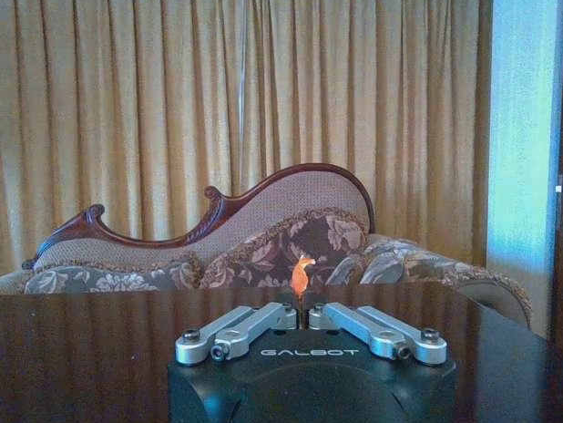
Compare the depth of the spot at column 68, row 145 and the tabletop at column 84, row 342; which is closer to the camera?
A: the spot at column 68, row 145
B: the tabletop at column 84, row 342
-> B
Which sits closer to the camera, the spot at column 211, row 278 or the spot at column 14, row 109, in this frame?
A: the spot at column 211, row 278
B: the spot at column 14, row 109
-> A
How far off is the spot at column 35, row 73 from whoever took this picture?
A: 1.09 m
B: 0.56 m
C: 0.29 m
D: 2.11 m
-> D
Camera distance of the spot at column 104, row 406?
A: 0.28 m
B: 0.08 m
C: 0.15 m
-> A
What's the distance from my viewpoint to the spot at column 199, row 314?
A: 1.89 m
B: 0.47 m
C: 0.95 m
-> B
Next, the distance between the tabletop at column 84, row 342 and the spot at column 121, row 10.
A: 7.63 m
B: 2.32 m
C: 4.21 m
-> B
